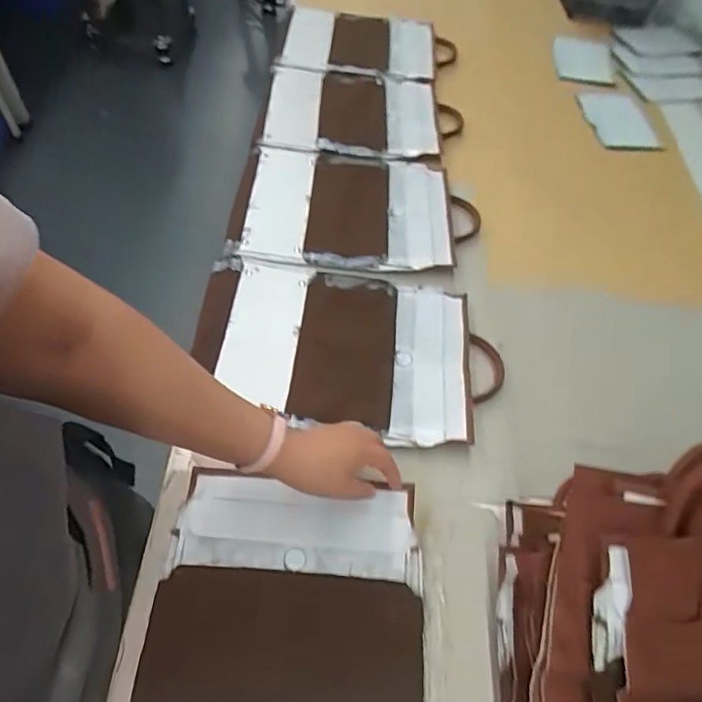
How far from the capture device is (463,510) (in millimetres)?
592

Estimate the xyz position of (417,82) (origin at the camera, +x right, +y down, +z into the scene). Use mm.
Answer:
(134, -540, 1084)

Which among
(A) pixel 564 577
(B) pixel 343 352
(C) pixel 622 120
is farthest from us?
(C) pixel 622 120

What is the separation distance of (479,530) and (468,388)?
6.73 inches

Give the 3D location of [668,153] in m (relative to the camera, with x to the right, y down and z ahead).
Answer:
(0.605, -0.375, 1.028)

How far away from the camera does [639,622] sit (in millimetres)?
398

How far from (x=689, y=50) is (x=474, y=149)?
608 mm

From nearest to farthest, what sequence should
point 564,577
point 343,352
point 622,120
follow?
1. point 564,577
2. point 343,352
3. point 622,120

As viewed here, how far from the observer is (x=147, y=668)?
46.8cm

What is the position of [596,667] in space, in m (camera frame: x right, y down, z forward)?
(0.188, 0.243, 0.414)

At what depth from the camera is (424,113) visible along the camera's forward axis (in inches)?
39.56

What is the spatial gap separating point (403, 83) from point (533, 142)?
29.1 centimetres

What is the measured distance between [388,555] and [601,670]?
204 millimetres

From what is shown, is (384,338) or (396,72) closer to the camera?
(384,338)

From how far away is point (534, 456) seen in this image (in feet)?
2.09

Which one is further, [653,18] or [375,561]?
[653,18]

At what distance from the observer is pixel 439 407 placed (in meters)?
0.64

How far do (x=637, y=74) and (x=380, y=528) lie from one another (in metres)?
1.17

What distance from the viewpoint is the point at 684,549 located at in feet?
1.25

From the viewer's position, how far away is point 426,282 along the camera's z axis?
763mm

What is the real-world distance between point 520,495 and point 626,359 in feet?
0.98

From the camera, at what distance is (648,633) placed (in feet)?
1.30

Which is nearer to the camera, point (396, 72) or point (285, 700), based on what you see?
point (285, 700)
